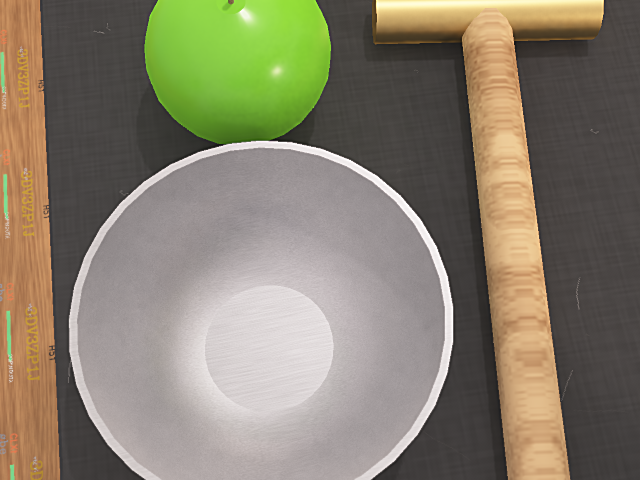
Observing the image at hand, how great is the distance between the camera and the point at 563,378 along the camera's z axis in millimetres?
370

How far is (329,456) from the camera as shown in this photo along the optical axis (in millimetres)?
336

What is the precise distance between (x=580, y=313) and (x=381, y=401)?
10.5 cm

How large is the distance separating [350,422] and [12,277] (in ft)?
3.157

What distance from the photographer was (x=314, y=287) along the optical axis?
377 mm

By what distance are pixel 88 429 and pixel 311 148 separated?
0.506 feet

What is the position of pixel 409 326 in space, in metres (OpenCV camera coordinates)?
(0.037, 0.036, 0.348)

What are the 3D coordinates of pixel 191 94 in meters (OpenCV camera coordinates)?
(-0.054, -0.061, 0.350)

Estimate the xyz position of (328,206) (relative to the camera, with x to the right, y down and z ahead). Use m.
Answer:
(0.004, -0.014, 0.362)

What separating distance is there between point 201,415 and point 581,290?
0.590 feet

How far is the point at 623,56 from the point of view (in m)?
0.425

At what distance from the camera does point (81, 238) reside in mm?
389

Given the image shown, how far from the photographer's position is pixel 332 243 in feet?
1.217

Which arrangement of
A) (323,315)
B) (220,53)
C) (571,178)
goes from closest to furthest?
(220,53) → (323,315) → (571,178)

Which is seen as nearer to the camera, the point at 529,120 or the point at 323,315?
the point at 323,315

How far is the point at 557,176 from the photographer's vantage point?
402mm

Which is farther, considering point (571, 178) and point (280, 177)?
point (571, 178)

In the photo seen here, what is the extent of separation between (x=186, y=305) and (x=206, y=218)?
4.0 centimetres

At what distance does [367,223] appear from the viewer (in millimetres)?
356

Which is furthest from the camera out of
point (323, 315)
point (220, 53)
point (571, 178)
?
point (571, 178)

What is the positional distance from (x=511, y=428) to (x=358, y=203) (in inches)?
4.40

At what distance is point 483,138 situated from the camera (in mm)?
385

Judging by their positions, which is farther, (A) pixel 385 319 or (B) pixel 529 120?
(B) pixel 529 120
